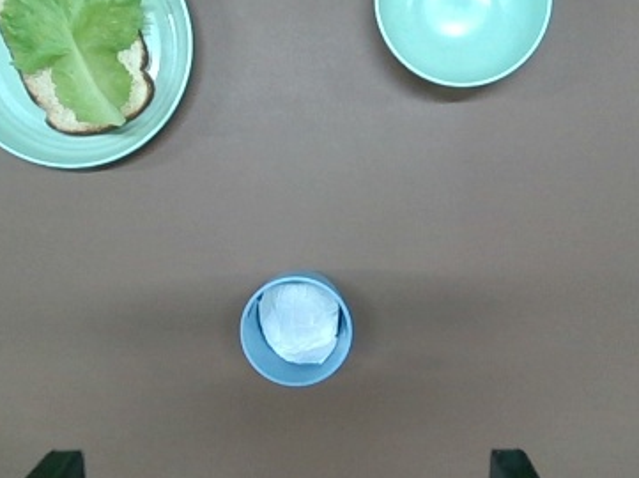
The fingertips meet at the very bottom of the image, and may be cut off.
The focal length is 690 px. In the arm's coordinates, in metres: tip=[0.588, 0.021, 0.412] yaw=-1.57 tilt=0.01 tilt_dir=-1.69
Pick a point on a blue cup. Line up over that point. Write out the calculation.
Blue cup: pixel (285, 374)
Spot straight below the gripper: (319, 235)
Error right in the image ≈ -0.027 m
Error up in the image ≈ -0.102 m
Image right, in the arm's axes = (cos(yaw), sin(yaw)) = (cos(-1.57), sin(-1.57)) = (0.001, -1.000)
Image up, in the arm's axes = (-sin(yaw), cos(yaw)) = (1.000, 0.001)
Move = error right × image right + error up × image up = -0.027 × (0.001, -1.000) + (-0.102) × (1.000, 0.001) = (-0.102, 0.027) m
Goal = tip + move = (0.588, 0.021) + (-0.102, 0.027) = (0.486, 0.048) m
Distance to move = √((-0.102)² + 0.027²) = 0.106 m
Lined up already (within 0.02 m)? 0.106 ≥ 0.02, so no
